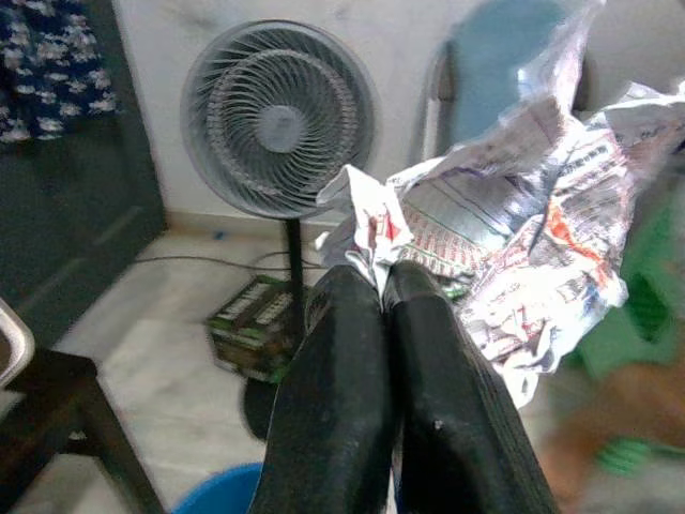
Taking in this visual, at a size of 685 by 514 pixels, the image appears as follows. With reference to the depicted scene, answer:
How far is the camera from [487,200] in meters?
0.136

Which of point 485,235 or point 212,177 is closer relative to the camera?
point 485,235

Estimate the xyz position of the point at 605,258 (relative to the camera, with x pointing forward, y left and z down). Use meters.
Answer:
(0.136, -0.082, 0.001)

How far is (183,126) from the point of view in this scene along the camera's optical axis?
55.3 centimetres

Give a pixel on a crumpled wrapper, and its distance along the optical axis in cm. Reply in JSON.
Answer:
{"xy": [535, 225], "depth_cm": 13.7}

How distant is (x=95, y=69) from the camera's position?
1.058 metres

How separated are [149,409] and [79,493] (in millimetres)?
186

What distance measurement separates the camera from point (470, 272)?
0.428 feet

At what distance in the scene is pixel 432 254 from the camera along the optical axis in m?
0.129

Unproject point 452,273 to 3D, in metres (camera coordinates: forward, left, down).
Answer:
(0.129, -0.032, 0.006)

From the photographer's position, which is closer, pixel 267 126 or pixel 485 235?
pixel 485 235

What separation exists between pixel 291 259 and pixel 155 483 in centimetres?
51.0

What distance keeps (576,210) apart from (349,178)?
79mm

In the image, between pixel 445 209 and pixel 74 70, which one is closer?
pixel 445 209

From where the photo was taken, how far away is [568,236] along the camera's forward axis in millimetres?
137

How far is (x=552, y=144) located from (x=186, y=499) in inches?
26.40

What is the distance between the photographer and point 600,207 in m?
0.138

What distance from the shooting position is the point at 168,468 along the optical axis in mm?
860
